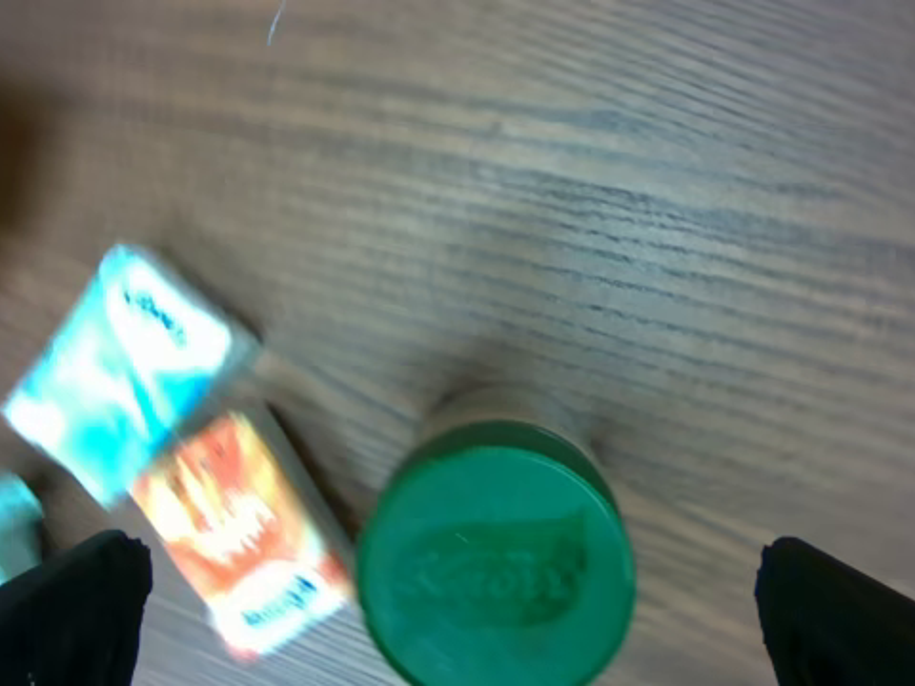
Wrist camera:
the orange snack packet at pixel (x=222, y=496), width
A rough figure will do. ~5 centimeters
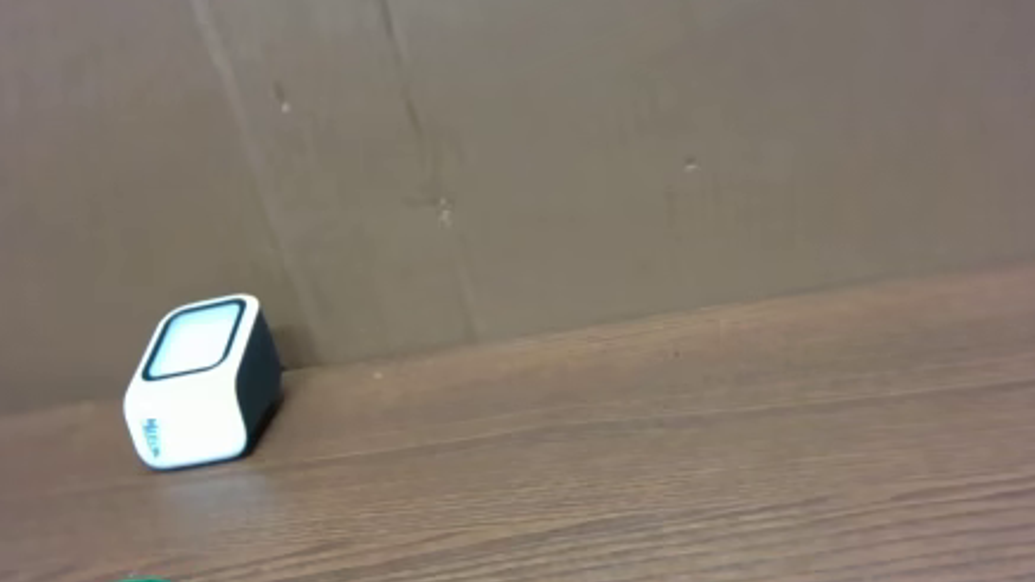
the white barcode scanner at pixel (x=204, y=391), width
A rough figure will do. ~12 centimeters
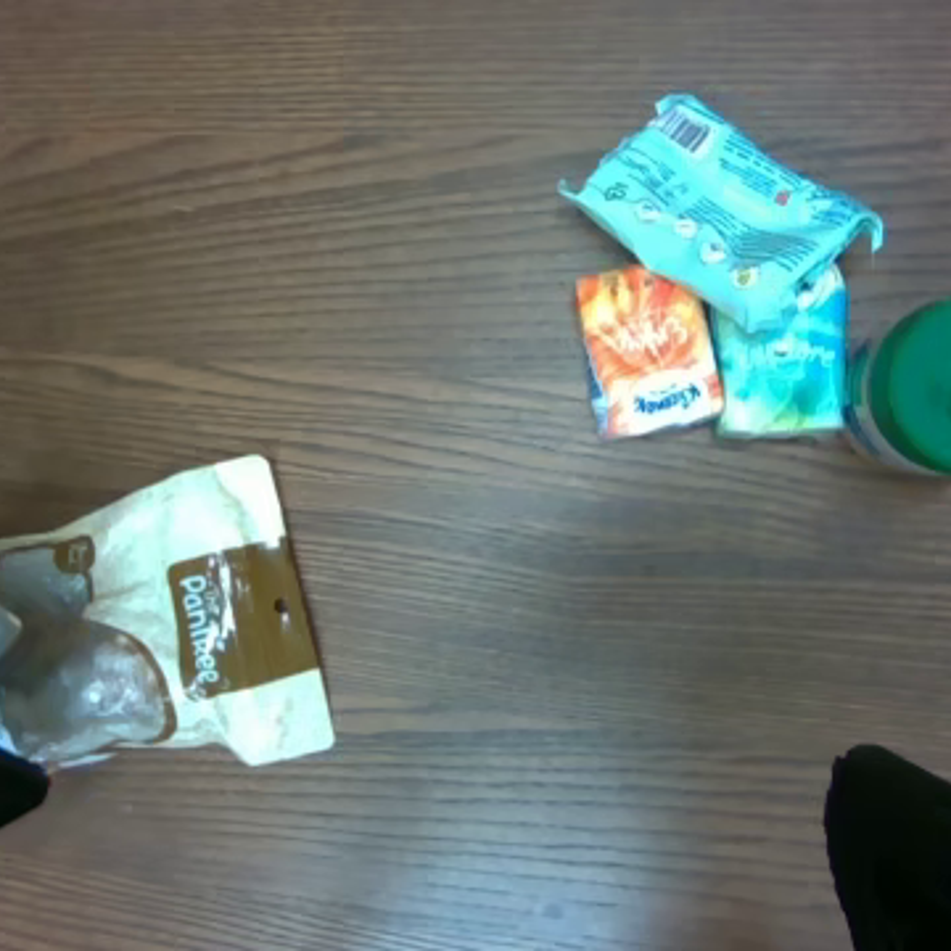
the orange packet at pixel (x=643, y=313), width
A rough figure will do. ~5 centimeters
